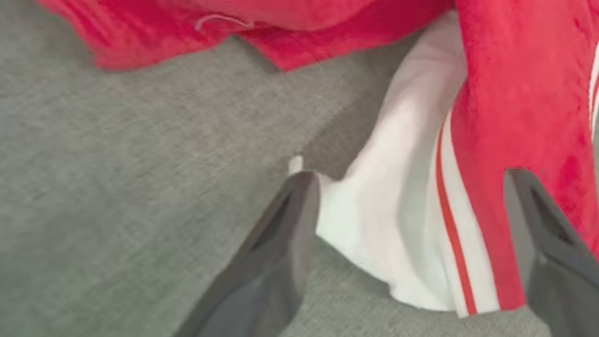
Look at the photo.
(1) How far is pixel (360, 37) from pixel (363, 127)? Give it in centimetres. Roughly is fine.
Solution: 4 cm
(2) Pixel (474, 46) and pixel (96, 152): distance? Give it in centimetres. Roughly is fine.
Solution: 13 cm
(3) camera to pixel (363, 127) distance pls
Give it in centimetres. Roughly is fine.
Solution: 19 cm
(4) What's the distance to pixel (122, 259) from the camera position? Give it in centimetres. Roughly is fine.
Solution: 17 cm
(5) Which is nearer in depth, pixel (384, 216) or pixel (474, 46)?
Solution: Pixel (474, 46)
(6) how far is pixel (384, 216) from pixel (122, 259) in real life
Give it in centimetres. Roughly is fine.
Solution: 8 cm
